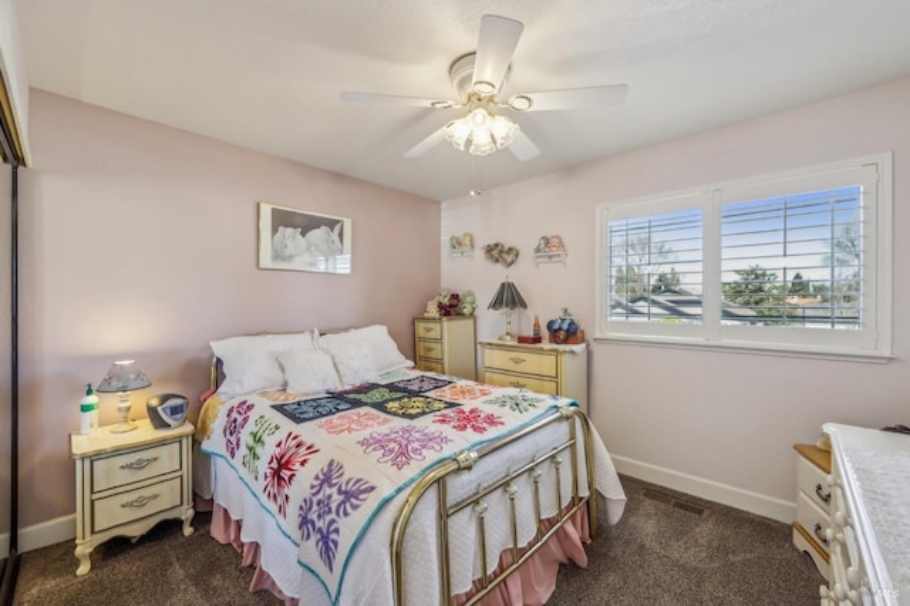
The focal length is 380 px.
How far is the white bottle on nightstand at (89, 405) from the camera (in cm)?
210.0
